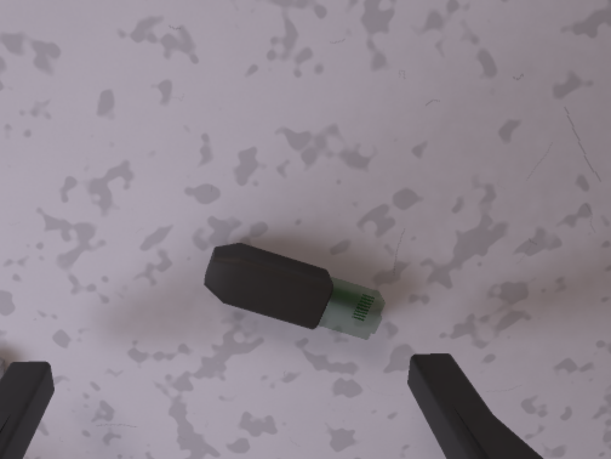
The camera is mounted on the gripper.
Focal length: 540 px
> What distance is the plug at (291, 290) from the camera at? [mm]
136 millimetres.
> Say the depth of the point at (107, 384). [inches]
Its depth is about 6.0 inches.
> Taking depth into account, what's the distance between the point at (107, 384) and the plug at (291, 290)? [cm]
I'd say 6.4 centimetres.
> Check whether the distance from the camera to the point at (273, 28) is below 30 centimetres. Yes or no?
yes
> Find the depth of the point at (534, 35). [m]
Maybe 0.135 metres.
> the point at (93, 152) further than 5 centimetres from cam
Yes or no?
yes
